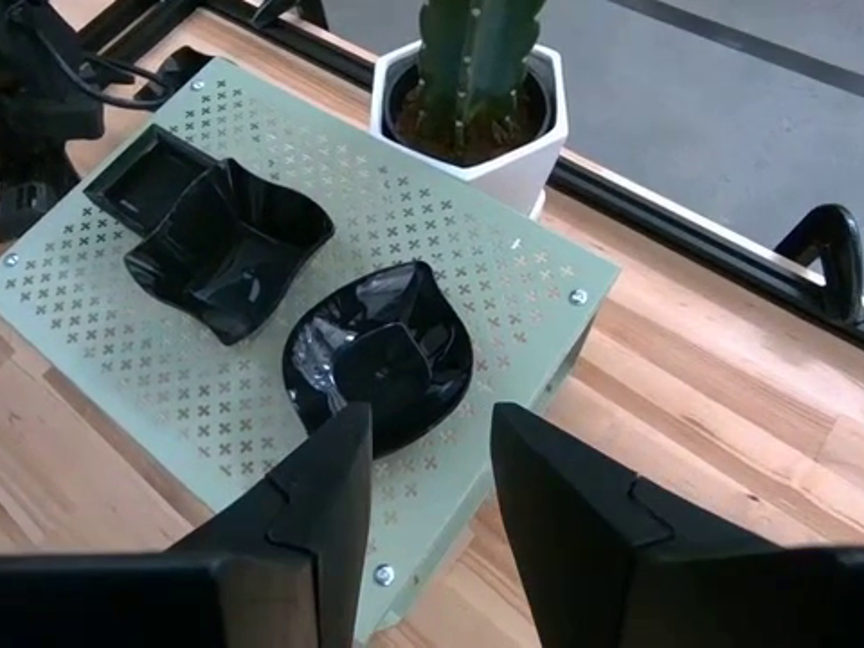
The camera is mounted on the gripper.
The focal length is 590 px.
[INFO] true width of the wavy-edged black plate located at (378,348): 9 cm
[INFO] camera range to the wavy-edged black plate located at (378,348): 28 cm
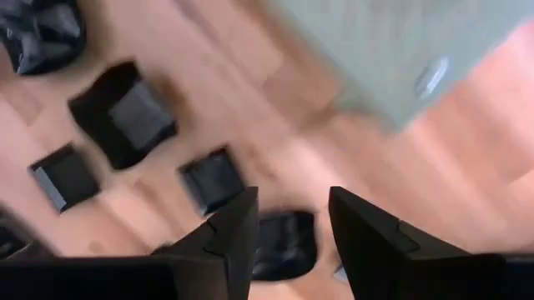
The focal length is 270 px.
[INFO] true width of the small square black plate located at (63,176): 6 cm
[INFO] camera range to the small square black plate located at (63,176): 30 cm
